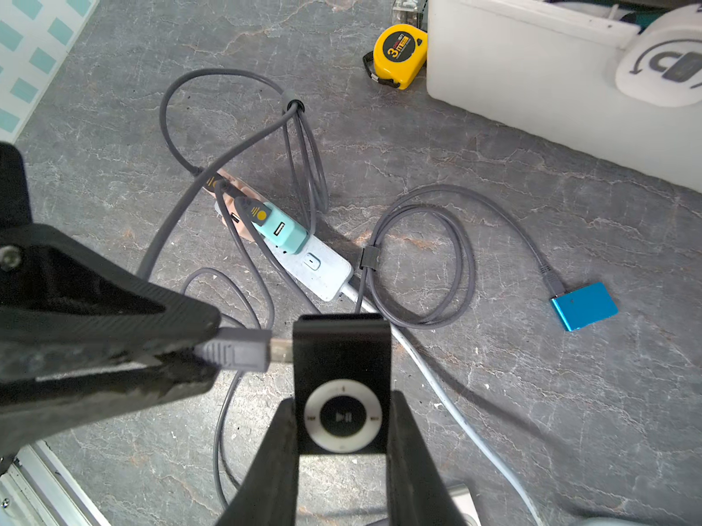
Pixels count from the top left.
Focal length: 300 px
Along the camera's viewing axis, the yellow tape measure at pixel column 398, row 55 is 31.8 cm out.
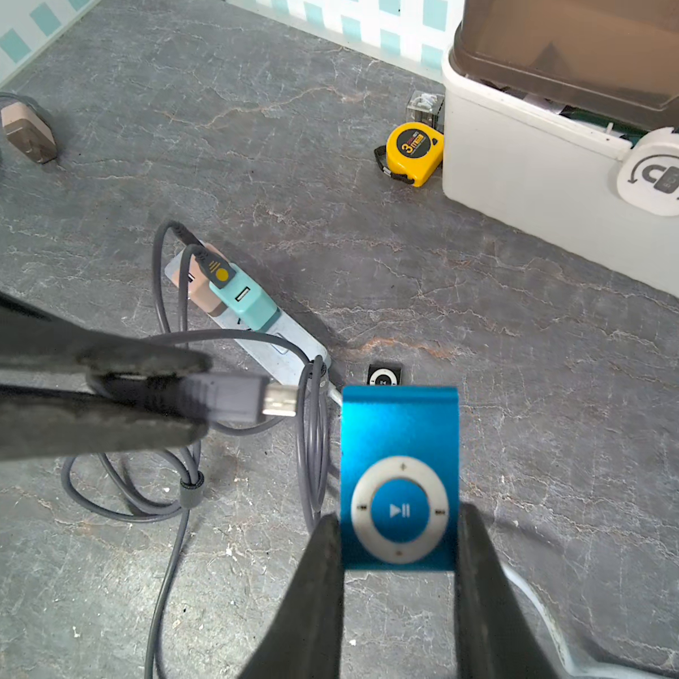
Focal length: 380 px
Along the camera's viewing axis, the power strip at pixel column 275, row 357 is 32.0 cm out.
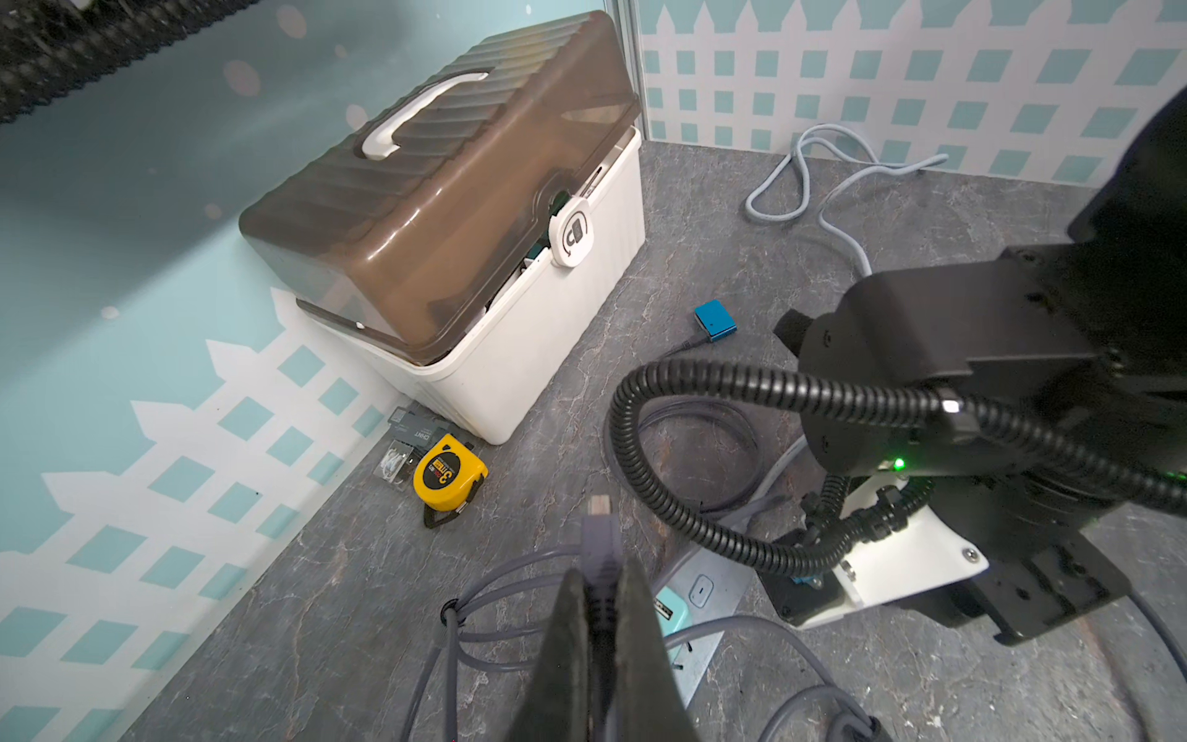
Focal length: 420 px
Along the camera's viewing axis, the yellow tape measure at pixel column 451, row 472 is 37.0 cm out.
